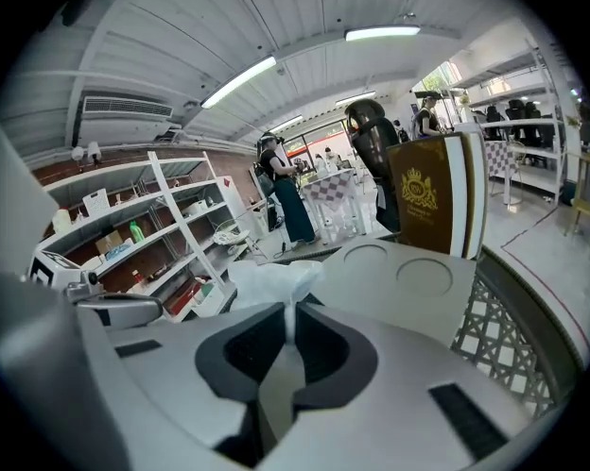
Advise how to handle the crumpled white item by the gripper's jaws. Grip it gently.
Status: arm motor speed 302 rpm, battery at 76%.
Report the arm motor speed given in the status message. The arm motor speed is 302 rpm.
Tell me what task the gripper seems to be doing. Picking up a crumpled white tissue or cloth.
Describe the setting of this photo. It's a large, bright indoor workspace with white shelving and several people in the background.
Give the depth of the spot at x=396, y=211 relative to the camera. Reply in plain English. In camera coordinates, the spot at x=396, y=211 has a depth of 0.77 m.
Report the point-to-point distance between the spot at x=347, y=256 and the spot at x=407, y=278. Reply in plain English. Measured point to point, the spot at x=347, y=256 and the spot at x=407, y=278 are 0.12 m apart.
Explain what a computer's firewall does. A firewall monitors network traffic and blocks connections that break its security rules.
